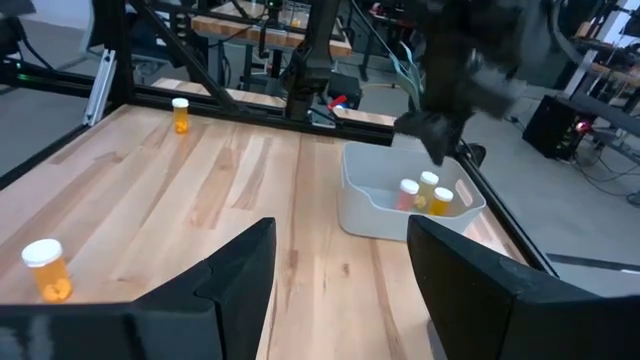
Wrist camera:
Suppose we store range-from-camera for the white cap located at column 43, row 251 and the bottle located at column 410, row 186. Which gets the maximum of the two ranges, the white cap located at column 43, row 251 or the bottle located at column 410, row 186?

the bottle

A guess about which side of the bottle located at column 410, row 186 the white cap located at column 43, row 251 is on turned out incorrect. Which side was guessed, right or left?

right

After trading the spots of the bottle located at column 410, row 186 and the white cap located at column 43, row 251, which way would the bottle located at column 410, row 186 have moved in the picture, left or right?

left

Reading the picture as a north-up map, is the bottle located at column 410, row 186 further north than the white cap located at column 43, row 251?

yes

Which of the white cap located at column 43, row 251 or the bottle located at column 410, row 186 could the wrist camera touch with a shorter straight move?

the white cap

